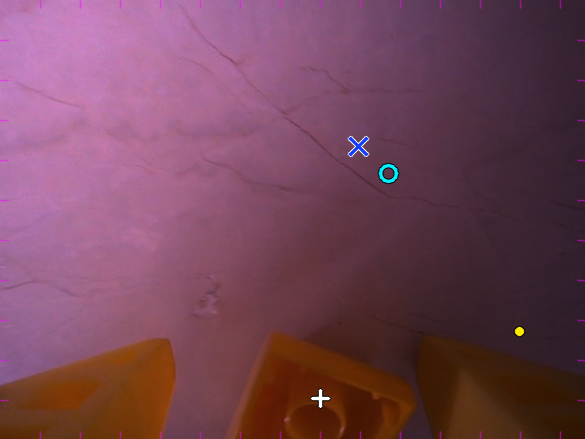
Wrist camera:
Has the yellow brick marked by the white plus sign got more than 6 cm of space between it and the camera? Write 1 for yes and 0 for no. 1
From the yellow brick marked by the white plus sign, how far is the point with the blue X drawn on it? In the real scene, the yellow brick marked by the white plus sign and the point with the blue X drawn on it are separated by 5.6 cm, point to point.
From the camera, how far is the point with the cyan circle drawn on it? In camera coordinates, the point with the cyan circle drawn on it has a depth of 8.2 cm.
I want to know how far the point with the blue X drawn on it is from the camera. Measured from the camera, the point with the blue X drawn on it is 8.1 cm away.
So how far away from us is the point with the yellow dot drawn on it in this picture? Relative to the camera, the point with the yellow dot drawn on it sits at a depth of 9.0 cm.
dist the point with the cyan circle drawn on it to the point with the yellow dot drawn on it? The Euclidean distance from the point with the cyan circle drawn on it to the point with the yellow dot drawn on it measures 5.3 cm.
